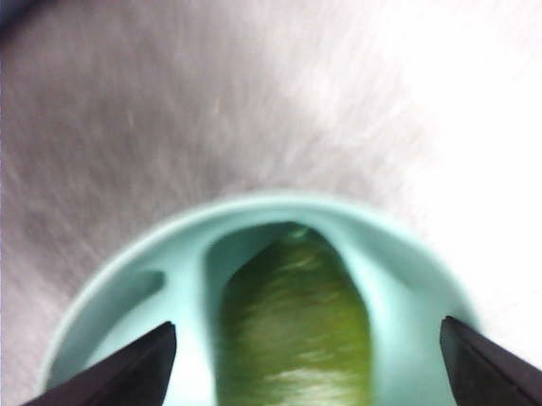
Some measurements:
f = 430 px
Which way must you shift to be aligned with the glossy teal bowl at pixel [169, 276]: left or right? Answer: Should be left.
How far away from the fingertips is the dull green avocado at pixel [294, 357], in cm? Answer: That's about 1.1 centimetres.
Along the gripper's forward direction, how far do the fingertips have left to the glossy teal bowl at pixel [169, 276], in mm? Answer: About 34 millimetres.
